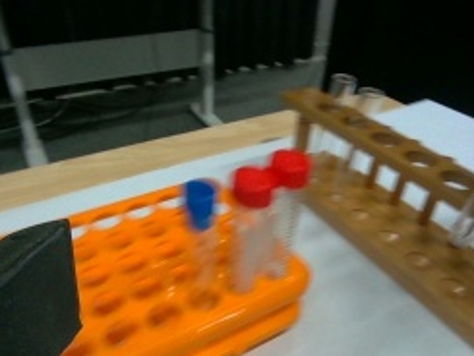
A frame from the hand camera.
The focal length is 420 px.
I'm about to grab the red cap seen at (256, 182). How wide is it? approximately 0.6 in
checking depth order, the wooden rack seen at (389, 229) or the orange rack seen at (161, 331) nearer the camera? the orange rack
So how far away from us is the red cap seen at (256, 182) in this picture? approximately 7.2 in
